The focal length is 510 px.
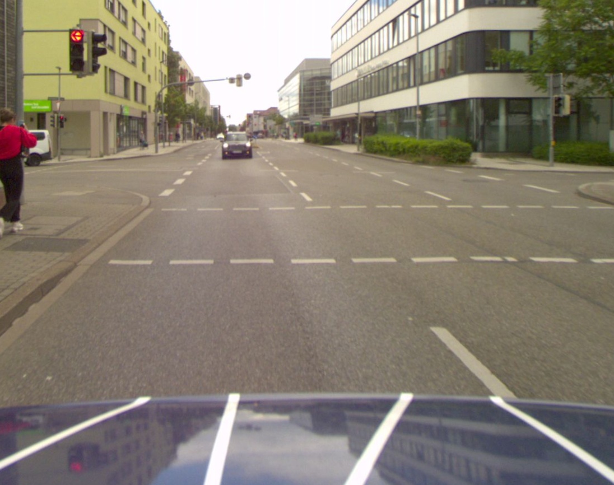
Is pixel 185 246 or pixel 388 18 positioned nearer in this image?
pixel 185 246

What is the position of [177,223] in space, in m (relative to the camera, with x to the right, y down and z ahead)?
(-2.39, -0.33, 9.14)

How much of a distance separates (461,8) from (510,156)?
8928mm

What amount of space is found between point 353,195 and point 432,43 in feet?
78.6

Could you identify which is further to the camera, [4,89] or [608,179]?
[608,179]

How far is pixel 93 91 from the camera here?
31.9m

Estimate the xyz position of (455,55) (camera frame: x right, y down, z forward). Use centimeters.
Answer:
(872, -1117, 3045)

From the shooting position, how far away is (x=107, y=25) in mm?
32852

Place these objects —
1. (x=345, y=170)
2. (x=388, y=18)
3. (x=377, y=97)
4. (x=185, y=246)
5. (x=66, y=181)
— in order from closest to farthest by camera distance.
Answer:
(x=185, y=246), (x=66, y=181), (x=345, y=170), (x=388, y=18), (x=377, y=97)

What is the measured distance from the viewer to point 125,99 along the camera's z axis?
39281mm

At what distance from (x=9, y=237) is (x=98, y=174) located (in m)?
14.2

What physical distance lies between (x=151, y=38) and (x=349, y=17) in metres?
22.8

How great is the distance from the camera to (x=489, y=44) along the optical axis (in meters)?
32.1

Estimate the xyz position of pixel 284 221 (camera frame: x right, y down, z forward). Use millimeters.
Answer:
(-505, -423, 9939)

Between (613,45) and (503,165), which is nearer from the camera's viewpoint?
(613,45)

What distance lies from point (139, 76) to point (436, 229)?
42.3 meters

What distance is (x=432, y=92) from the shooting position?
3397 centimetres

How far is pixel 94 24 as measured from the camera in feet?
102

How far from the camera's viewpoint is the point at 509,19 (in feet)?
92.4

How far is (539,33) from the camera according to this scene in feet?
93.5

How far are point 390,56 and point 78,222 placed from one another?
127ft

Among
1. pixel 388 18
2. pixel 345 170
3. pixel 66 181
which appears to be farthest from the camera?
pixel 388 18

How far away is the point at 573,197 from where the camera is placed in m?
15.5
